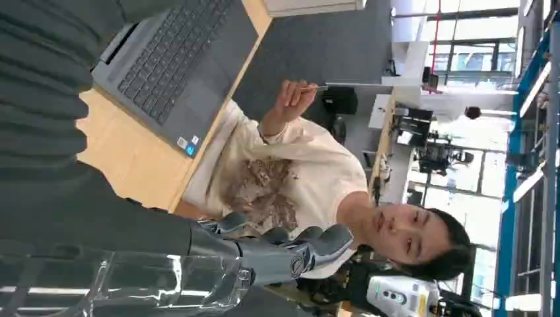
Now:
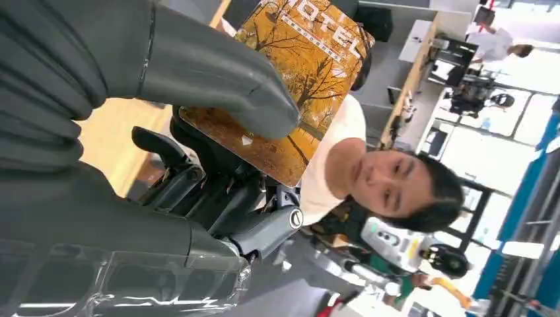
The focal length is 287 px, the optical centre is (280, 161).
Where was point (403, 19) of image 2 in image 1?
[365, 95]
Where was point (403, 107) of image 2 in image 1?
[380, 168]
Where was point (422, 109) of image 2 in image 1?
[397, 170]
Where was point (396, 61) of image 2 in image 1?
[366, 128]
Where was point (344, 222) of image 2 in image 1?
[345, 287]
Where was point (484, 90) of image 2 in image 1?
[445, 150]
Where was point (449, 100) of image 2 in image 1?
[417, 161]
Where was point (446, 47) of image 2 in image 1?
[407, 114]
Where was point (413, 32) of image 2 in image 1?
[376, 104]
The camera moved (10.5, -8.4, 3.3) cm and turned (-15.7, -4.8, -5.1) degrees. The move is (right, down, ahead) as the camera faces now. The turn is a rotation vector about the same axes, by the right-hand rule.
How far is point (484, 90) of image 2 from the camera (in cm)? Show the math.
In image 1: (445, 150)
Lens distortion: small
Corrected for the turn = (445, 150) rotated by (15.7, 4.8, 5.1) degrees = (491, 83)
Parallax in x = 491 - 484 = 7 px, too small to triangulate
Depth ≈ 385.7 cm
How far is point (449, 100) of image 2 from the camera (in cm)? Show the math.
In image 1: (417, 161)
Lens distortion: small
Corrected for the turn = (417, 161) rotated by (15.7, 4.8, 5.1) degrees = (456, 93)
Parallax in x = 456 - 449 = 7 px, too small to triangulate
Depth ≈ 411.1 cm
